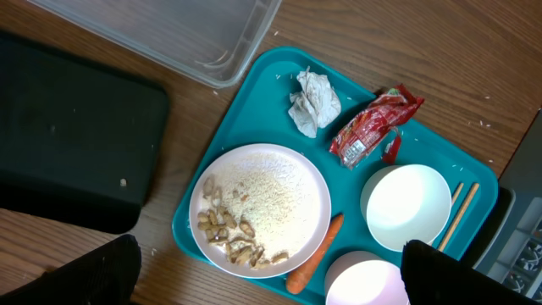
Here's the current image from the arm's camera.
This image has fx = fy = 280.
State which side of the image the red wrapper at [390, 110] should be moved toward to align with the gripper.
(1) left
(2) right
Answer: (1) left
Is the white bowl at [405, 193] found to the left or right of the white tissue at [315, 110] in this wrist-cam image?
(1) right
(2) left
Answer: (1) right
In the photo, is the white bowl at [405, 193] right or left of the plate at [279, 152]?
(1) right
(2) left
Answer: (1) right
which way should the gripper go, right or left, to give the teal tray at [257, 123] more room?
(1) right
(2) left
Answer: (1) right
Which vertical direction in the image is the white bowl at [405, 193] from the red wrapper at [390, 110]? Select up or down.
(1) up
(2) down
Answer: (2) down
